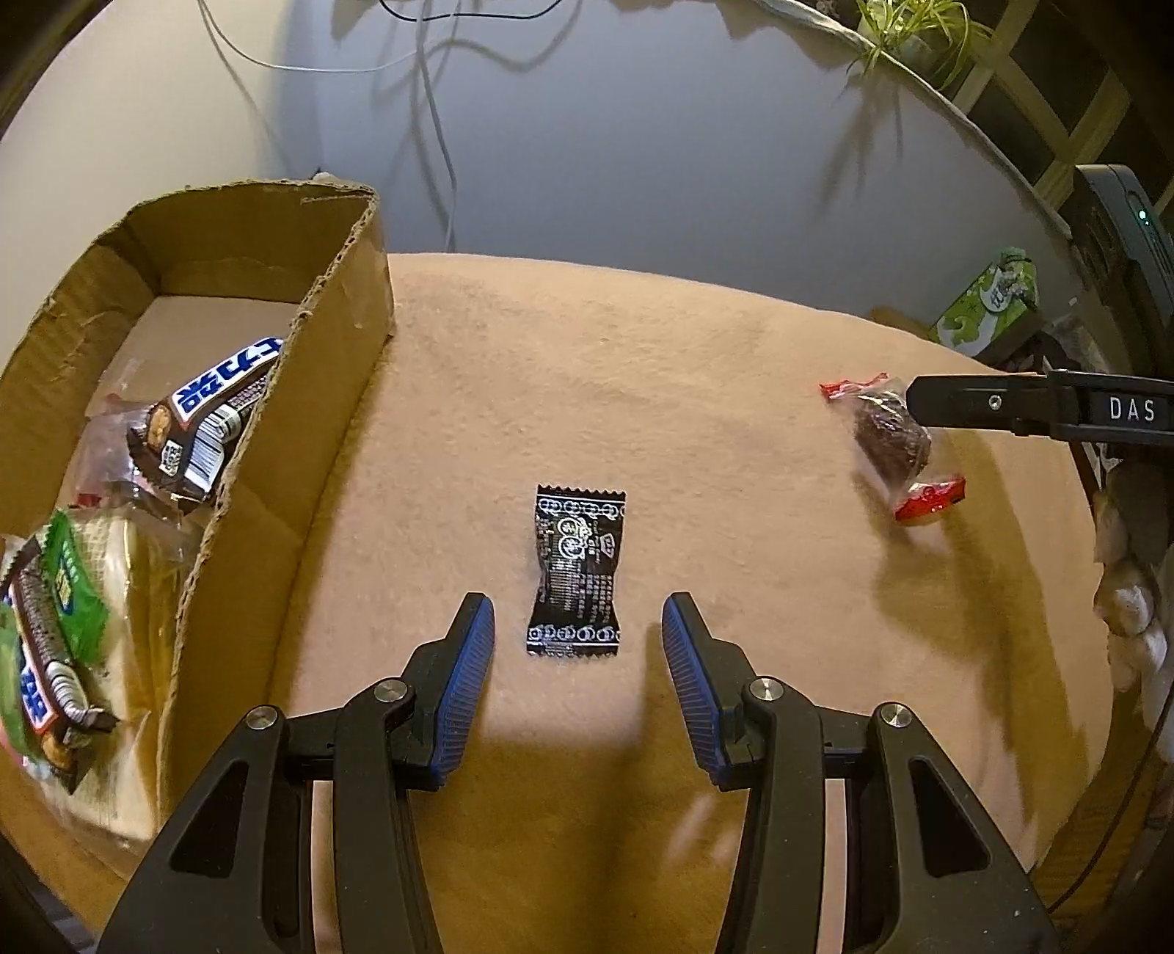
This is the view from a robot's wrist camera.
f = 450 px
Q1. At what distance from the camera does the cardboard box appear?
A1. 10.7 centimeters

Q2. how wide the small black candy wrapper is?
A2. 2.2 centimeters

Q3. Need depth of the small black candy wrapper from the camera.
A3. 13.0 centimeters

